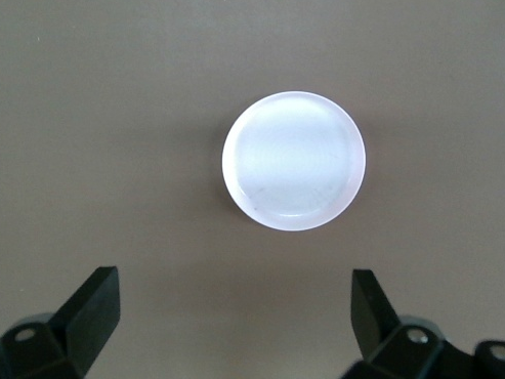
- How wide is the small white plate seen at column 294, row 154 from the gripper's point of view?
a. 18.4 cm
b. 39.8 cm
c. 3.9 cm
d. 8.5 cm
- a
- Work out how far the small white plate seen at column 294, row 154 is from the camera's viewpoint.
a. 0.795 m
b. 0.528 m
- b
